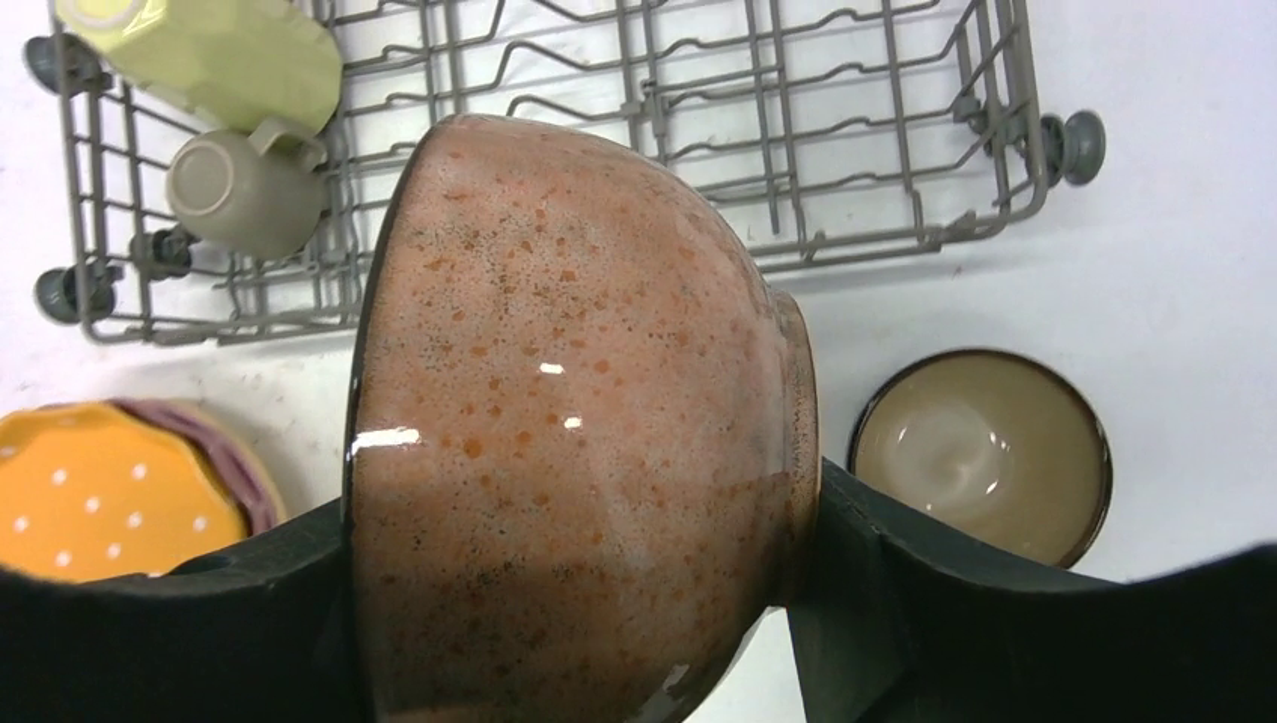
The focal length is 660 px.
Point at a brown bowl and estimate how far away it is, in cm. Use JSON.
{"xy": [978, 440], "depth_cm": 33.1}
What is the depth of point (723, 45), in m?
0.361
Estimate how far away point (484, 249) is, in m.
0.085
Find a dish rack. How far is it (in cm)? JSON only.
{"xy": [839, 113], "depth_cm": 35.2}
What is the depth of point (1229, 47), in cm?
32.6
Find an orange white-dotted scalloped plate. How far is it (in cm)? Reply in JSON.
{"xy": [118, 508], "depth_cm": 35.9}
